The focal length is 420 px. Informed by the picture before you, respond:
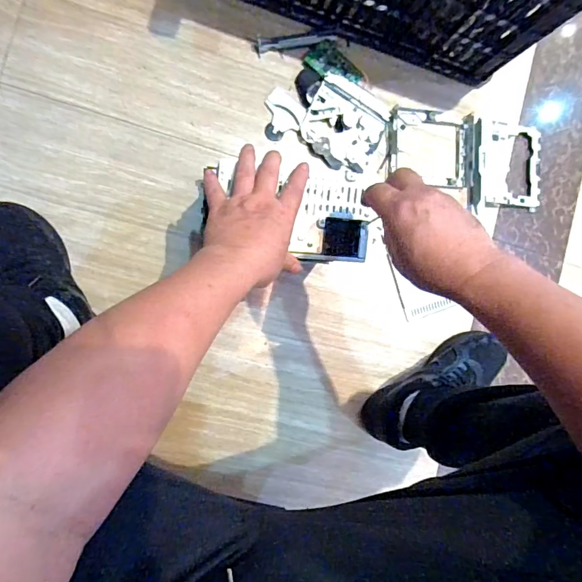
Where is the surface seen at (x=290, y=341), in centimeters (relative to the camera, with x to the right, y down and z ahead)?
(-0.1, 8.2, 67.8)

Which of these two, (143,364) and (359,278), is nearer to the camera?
(143,364)

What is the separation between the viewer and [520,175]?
0.756m

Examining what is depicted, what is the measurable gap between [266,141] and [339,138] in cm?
11.8

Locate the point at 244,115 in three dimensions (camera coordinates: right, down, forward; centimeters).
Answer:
(-7.4, -27.8, 67.1)

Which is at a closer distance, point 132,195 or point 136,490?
point 136,490

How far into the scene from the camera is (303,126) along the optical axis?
0.678 metres

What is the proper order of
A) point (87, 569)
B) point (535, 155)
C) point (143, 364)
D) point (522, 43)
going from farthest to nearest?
point (535, 155) > point (522, 43) > point (87, 569) > point (143, 364)

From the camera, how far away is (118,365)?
0.788 ft

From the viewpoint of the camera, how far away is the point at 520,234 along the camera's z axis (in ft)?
2.481

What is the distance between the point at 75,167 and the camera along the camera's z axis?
63.1 centimetres

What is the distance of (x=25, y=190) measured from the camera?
62.0 cm

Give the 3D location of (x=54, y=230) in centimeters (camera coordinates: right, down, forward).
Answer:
(-34.6, -8.8, 61.7)

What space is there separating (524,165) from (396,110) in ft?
0.862

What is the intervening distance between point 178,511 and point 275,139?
0.546 metres

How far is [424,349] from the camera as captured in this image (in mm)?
720

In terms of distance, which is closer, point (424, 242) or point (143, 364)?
point (143, 364)

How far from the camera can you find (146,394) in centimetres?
24.8

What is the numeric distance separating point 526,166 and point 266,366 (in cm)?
57.9

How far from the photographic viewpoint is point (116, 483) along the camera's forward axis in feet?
0.775

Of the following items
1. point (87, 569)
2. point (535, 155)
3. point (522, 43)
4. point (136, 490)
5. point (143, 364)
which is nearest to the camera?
point (143, 364)

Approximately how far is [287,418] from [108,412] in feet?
1.577

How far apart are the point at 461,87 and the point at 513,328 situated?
0.606 metres
